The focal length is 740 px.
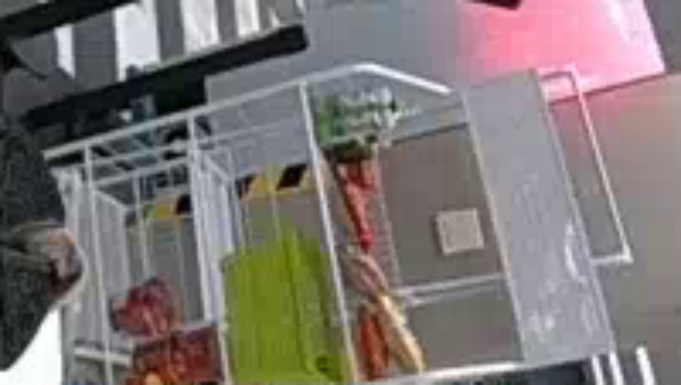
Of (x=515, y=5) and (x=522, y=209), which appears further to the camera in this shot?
(x=515, y=5)

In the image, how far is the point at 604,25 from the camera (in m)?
2.401

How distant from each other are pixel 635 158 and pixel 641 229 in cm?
21.8

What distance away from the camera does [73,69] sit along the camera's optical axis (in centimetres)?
252.9

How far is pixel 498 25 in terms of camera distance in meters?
2.507

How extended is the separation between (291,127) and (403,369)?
3.088ft

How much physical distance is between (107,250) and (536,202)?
1.330 meters

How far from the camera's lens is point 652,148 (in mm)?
2175

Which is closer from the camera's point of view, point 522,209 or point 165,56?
point 522,209

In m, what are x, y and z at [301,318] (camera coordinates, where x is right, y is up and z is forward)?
(-0.085, -0.270, 1.563)

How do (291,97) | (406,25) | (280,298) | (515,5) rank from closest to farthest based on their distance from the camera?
(280,298)
(515,5)
(291,97)
(406,25)

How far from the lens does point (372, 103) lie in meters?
1.701

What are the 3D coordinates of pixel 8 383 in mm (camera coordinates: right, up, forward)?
(-288, -165, 616)

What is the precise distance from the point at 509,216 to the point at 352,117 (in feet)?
1.423

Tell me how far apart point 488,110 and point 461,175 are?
1.592ft

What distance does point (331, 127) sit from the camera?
1704 millimetres

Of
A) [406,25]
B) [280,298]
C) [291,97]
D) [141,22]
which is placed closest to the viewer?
[280,298]

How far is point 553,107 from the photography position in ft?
7.529

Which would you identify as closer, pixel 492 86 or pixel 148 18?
pixel 492 86

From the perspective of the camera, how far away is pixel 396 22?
2.615 metres

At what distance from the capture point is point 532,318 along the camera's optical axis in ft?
5.463

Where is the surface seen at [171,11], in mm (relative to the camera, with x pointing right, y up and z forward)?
(-819, 870, 3595)

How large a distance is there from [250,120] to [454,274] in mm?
773
